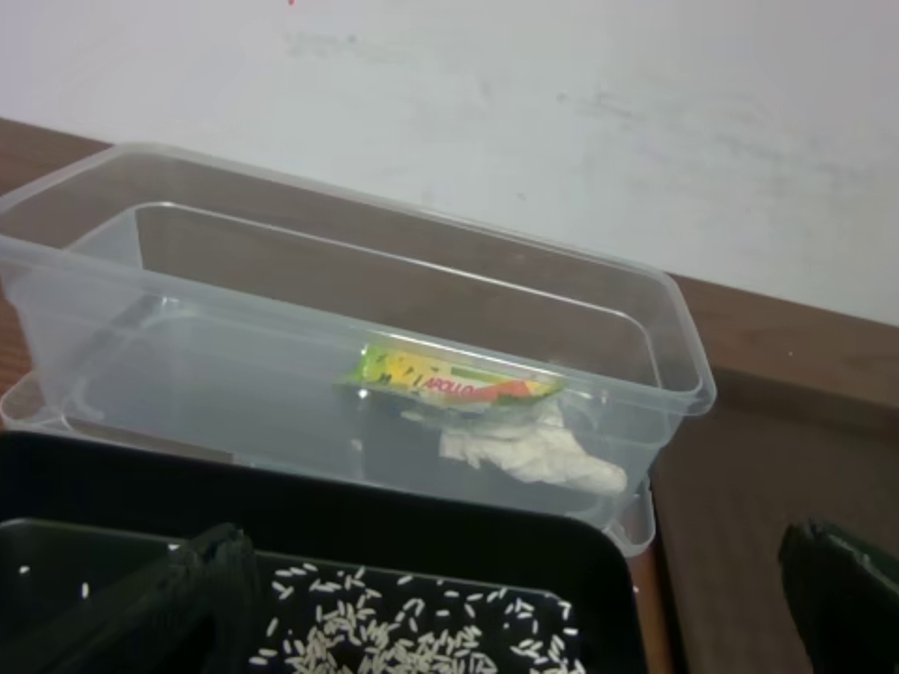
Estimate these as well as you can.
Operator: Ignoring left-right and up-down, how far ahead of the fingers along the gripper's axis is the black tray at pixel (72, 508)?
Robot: To be level with the black tray at pixel (72, 508), the gripper must still advance 0.118 metres.
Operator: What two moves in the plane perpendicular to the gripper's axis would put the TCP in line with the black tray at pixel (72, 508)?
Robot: To center the black tray at pixel (72, 508) on the tool axis, the gripper moves 0.180 metres to the left and 0.097 metres down.
